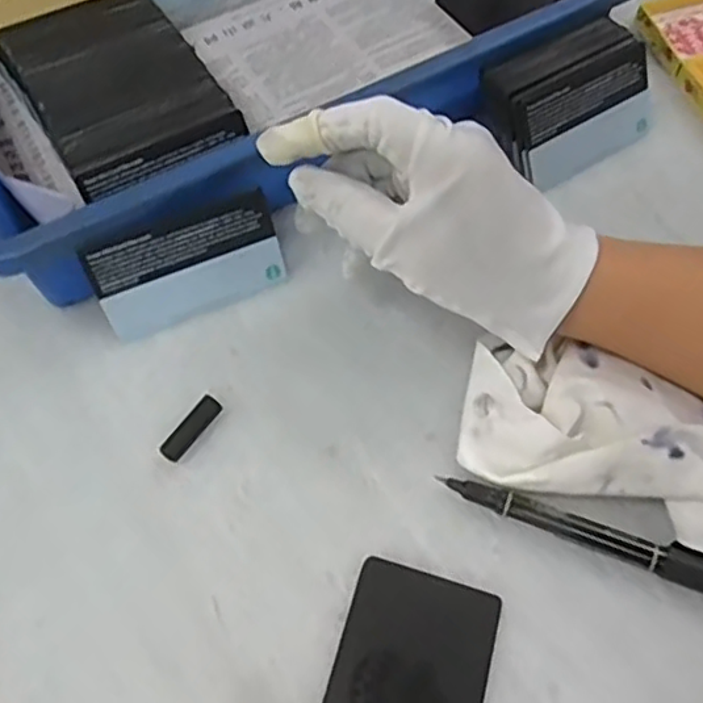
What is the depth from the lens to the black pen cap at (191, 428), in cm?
32.0
